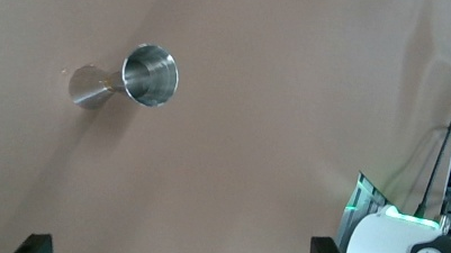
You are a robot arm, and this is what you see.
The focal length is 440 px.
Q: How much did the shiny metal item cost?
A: The photo doesn't show its price, so I can't tell.
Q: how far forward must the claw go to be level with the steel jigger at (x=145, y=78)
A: The steel jigger at (x=145, y=78) is 19.7 centimetres ahead.
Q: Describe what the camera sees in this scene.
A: A shiny metal object with two cup-shaped ends lies on its side on a plain, beige-brown surface. At the lower right there is a white device with a glowing green light and black cables, partly cut off by the edge. Dark gripper tips show along the bottom edge.
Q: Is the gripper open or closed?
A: It looks open.
